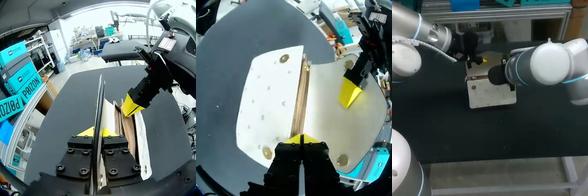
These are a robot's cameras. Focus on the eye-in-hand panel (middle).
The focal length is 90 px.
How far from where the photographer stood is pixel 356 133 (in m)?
0.091

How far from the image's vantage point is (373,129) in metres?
0.071

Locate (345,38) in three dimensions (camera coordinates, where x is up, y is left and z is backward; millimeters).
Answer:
(911, -729, -891)

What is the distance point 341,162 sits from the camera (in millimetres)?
93

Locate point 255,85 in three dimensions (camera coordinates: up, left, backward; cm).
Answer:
(2.7, 8.0, -16.6)

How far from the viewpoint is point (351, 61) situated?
102 mm

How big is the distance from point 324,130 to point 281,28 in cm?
37.0

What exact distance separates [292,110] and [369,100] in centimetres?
10.8

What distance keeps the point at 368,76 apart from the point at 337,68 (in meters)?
0.057

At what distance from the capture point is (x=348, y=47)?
2.434 m

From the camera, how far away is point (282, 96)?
0.128m

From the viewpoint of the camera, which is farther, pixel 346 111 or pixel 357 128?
pixel 346 111

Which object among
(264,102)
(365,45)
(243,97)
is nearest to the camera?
(365,45)

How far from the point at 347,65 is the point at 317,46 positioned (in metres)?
0.399

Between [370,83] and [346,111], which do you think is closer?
[370,83]

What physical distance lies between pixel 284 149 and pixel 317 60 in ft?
1.429

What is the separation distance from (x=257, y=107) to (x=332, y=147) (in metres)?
0.146

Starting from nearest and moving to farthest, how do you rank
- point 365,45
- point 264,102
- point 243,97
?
point 365,45, point 264,102, point 243,97

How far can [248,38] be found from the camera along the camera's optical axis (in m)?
0.186

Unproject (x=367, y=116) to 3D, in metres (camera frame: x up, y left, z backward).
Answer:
(-0.024, -0.098, -0.084)

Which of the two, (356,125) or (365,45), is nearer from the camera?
(365,45)

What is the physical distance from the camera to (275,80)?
0.141m

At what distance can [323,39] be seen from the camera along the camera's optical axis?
19.52 inches
